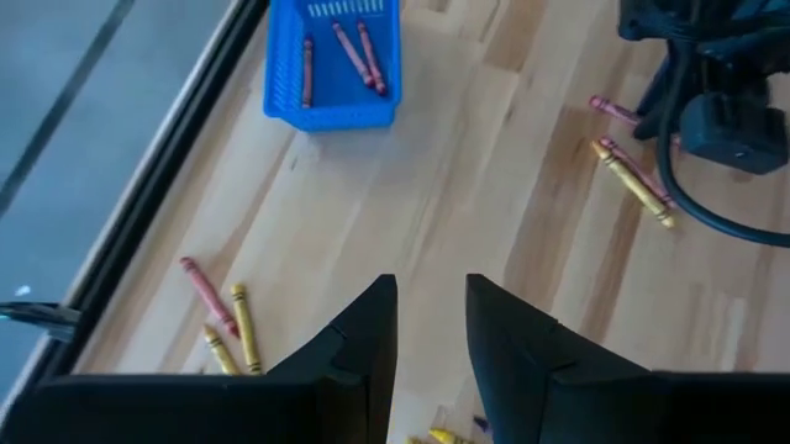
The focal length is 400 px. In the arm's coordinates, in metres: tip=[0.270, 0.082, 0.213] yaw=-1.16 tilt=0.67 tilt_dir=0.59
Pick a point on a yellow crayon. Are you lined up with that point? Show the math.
Yellow crayon: at (651, 202)
Spot straight below the gripper: (450, 332)
Offset right in the image ≈ 0.166 m
Offset up in the image ≈ 0.099 m
Image right, in the arm's axes = (cos(yaw), sin(yaw)) = (cos(-1.16), sin(-1.16)) = (0.399, -0.917)
Image up, in the arm's axes = (-sin(yaw), cos(yaw)) = (0.917, 0.399)
Move = offset right · image right + offset up · image up = 0.166 · (0.399, -0.917) + 0.099 · (0.917, 0.399) = (0.157, -0.113) m
Target = tip + move = (0.270, 0.082) + (0.157, -0.113) = (0.427, -0.031) m
Length of the move = √(0.157² + (-0.113)²) = 0.193 m
Lined up (within 0.02 m)? 0.193 ≥ 0.02, so no
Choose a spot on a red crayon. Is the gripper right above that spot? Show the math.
Red crayon: at (204, 287)
Spot straight below the gripper: (450, 332)
Offset right in the image ≈ -0.213 m
Offset up in the image ≈ 0.039 m
Image right, in the arm's axes = (cos(yaw), sin(yaw)) = (cos(-1.16), sin(-1.16)) = (0.399, -0.917)
Image up, in the arm's axes = (-sin(yaw), cos(yaw)) = (0.917, 0.399)
Move = offset right · image right + offset up · image up = -0.213 · (0.399, -0.917) + 0.039 · (0.917, 0.399) = (-0.049, 0.211) m
Target = tip + move = (0.270, 0.082) + (-0.049, 0.211) = (0.221, 0.293) m
Length of the move = √((-0.049)² + 0.211²) = 0.217 m
Lined up (within 0.02 m)? 0.217 ≥ 0.02, so no
